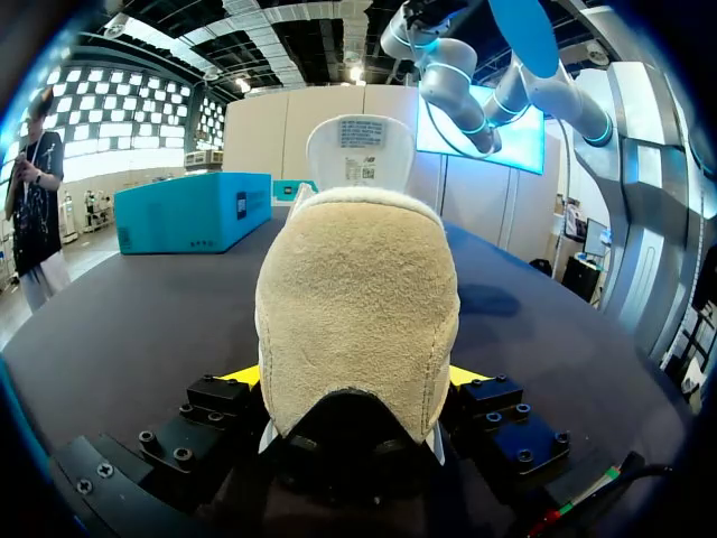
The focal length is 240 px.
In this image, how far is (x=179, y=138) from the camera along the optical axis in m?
4.069

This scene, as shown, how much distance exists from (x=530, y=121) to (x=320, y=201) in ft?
6.828

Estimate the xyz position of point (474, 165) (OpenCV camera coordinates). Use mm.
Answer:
(1159, -1071, 1941)

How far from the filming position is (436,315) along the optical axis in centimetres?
6.6

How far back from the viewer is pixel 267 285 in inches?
2.62

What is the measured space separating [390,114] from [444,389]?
2.336 m

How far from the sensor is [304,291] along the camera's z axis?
0.064m

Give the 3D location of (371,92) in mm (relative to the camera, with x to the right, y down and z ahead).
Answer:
(143, -1716, 1749)

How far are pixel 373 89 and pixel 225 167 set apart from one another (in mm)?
1811

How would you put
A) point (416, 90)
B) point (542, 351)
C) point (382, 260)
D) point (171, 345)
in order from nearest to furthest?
point (382, 260)
point (171, 345)
point (542, 351)
point (416, 90)

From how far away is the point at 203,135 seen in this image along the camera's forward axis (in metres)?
4.546

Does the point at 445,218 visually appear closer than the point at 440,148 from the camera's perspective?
No

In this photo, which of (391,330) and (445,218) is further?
(445,218)

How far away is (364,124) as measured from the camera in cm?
13.7

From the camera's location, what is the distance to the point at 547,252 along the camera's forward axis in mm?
2257

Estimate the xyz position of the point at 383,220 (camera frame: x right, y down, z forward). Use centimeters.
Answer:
(0.7, -1.5, 6.3)

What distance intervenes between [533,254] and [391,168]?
301.7 cm

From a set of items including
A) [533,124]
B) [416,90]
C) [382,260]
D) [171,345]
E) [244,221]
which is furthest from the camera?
[416,90]

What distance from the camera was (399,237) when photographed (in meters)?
0.063

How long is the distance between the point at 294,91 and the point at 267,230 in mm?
2198

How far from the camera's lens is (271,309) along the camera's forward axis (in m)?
0.066

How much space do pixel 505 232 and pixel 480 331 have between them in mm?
2542

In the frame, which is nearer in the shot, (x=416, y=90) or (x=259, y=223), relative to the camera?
(x=259, y=223)
